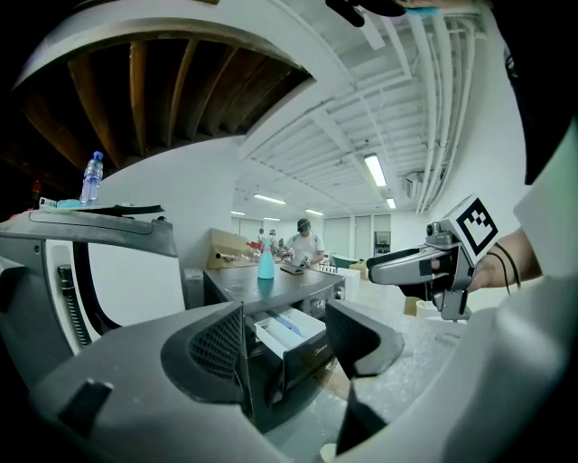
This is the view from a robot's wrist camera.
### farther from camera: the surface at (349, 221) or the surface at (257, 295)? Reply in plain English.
Comparing the surface at (257, 295) and the surface at (349, 221), the more distant object is the surface at (349, 221).

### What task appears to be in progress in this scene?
A person appears to be operating handheld grippers near an open drawer, although the exact goal is not clear.

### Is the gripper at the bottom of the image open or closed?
The gripper is open, with a clear gap between its two jaws.

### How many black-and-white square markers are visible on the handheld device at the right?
One marker.

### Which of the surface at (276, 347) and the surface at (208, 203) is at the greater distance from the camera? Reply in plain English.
For the surface at (276, 347) versus the surface at (208, 203), the deeper object is the surface at (208, 203).

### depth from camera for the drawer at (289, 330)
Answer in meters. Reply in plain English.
As far as I can tell, the drawer at (289, 330) is 0.3 m from the camera.

